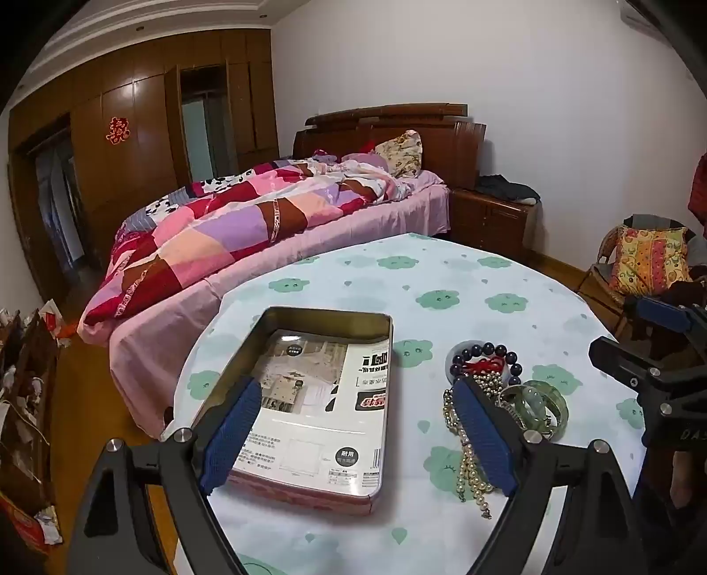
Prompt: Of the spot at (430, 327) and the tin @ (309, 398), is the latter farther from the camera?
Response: No.

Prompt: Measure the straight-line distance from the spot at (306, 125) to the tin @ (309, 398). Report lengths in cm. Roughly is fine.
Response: approx 300 cm

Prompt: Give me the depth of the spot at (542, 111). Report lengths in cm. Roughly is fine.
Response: 109 cm from the camera.

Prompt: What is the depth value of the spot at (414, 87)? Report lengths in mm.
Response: Estimated at 1604 mm.

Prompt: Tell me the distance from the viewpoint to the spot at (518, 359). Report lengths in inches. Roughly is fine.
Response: The spot at (518, 359) sits about 11 in away.

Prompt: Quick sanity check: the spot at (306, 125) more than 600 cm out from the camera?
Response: No.

